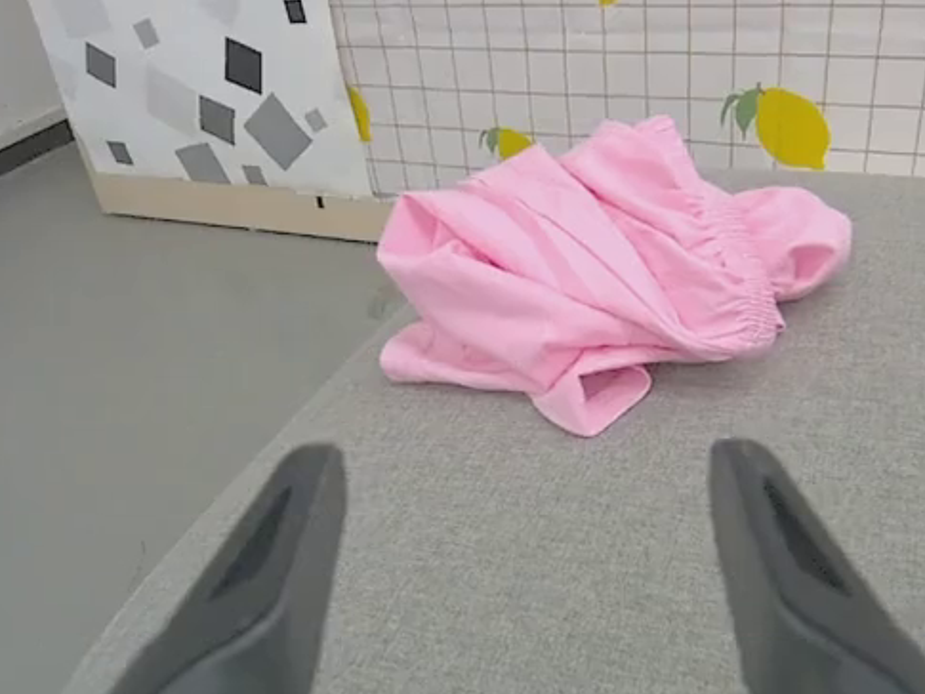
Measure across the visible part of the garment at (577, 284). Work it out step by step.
Physical size ≈ 20.3 cm
Edges: (382, 361), (810, 194)
Size in the image = √((810 - 382)² + (361 - 194)²) = 459 px
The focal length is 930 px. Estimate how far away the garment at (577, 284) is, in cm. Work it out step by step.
Depth = focal length · physical size / size in the image = 930 · 20.3 / 459 = 41.1 cm
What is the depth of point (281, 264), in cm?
140.6
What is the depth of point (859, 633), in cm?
8.2
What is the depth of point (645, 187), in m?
0.394
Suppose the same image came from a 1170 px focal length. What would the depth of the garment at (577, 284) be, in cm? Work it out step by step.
Depth = focal length · physical size / size in the image = 1170 · 20.3 / 459 = 51.7 cm
